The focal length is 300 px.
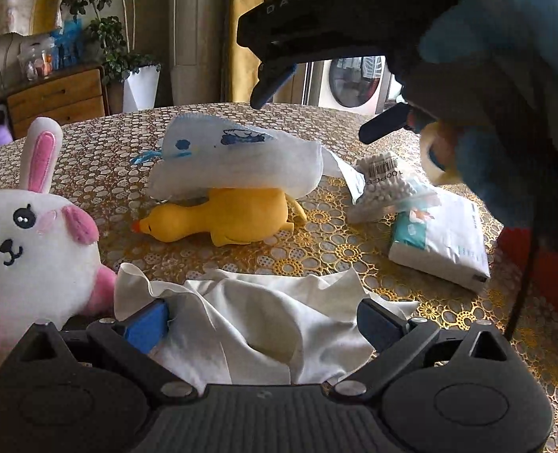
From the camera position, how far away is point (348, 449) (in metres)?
0.042

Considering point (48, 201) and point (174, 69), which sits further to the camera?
point (174, 69)

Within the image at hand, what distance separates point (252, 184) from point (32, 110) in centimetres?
144.5

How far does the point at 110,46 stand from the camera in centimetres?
111.4

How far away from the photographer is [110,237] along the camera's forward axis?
0.199 metres

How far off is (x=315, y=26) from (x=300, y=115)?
34.6 cm

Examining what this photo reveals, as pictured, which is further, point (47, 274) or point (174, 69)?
point (174, 69)

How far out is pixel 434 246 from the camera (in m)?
0.194

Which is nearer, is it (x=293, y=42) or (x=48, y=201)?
(x=48, y=201)

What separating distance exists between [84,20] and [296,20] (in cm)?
167.7

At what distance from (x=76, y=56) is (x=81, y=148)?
1.422 meters

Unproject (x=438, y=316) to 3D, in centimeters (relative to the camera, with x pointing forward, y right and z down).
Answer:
(17.2, 10.7, 5.9)

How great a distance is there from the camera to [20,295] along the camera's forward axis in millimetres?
86

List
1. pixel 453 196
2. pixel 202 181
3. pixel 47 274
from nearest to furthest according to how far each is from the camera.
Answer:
pixel 47 274 < pixel 202 181 < pixel 453 196

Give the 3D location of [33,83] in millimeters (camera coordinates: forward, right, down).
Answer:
(899, -1129, -681)

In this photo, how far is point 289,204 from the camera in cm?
23.1

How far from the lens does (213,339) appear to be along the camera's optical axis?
5.03 inches

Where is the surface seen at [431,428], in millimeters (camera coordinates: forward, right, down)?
(43, 31, 40)

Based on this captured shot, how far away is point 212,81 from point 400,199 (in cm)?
144.0

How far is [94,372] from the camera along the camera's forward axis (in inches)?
2.17

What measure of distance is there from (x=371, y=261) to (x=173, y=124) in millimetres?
170

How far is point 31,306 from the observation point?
9.1 cm

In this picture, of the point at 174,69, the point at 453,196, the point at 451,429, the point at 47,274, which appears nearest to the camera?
the point at 451,429
